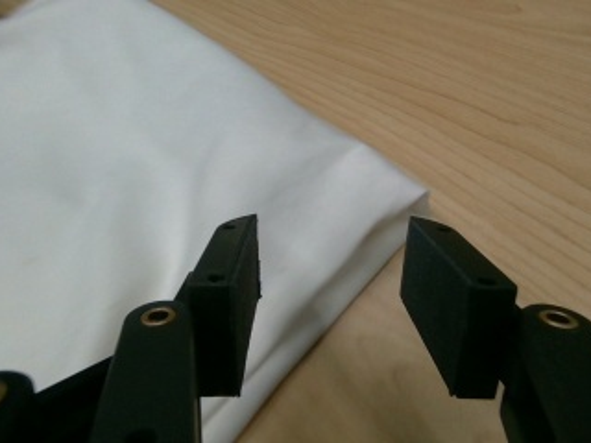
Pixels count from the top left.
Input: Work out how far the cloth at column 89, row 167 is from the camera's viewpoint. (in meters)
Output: Around 0.203 meters.
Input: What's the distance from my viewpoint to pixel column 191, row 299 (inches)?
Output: Around 2.8 inches.
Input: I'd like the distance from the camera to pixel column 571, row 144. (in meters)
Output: Around 0.177 meters.
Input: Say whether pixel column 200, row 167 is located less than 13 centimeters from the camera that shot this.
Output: No.
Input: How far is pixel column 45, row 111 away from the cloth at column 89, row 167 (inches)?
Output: Around 2.5 inches.
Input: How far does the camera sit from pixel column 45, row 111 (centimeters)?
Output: Around 23.4 centimeters.
